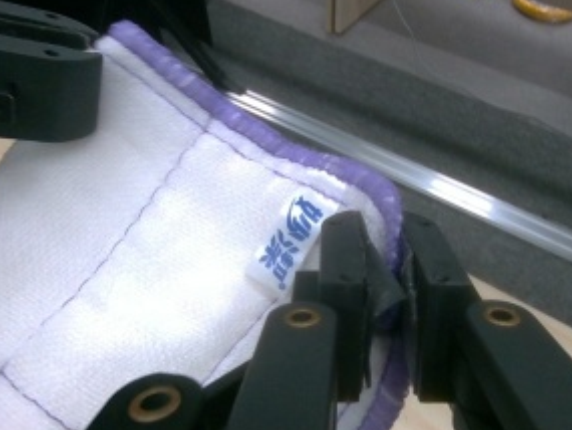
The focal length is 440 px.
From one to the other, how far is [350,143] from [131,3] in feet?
2.50

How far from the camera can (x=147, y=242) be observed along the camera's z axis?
4.35 inches

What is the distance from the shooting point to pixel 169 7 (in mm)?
1333

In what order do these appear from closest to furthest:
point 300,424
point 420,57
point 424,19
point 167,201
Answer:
point 300,424
point 167,201
point 420,57
point 424,19

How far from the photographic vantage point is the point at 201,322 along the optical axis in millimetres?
101

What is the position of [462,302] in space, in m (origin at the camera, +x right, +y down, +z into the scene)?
(0.029, 0.014, 0.068)

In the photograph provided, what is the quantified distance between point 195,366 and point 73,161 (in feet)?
0.21

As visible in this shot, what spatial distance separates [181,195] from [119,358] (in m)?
0.04

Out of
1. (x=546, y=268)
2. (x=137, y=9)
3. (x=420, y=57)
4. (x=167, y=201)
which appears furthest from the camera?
(x=420, y=57)

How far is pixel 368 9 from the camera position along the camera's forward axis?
5.426 ft

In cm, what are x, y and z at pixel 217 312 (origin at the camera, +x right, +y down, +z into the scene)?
(-1.5, 2.2, 10.1)

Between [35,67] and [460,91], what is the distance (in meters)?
1.49

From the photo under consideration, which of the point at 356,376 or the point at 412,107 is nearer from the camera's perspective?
the point at 356,376

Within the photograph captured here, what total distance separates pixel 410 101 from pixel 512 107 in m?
0.33

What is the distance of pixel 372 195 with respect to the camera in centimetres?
9.7

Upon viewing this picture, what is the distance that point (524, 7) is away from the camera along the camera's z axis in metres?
1.61

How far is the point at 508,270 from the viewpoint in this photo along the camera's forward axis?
1.02 metres

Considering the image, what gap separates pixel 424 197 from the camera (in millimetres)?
1158

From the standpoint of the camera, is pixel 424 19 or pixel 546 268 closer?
pixel 546 268

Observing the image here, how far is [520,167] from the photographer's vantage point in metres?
1.19

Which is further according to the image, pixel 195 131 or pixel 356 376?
pixel 195 131

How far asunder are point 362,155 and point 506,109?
1.738 feet

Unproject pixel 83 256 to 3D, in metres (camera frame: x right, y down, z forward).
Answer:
(-0.048, 0.010, 0.110)
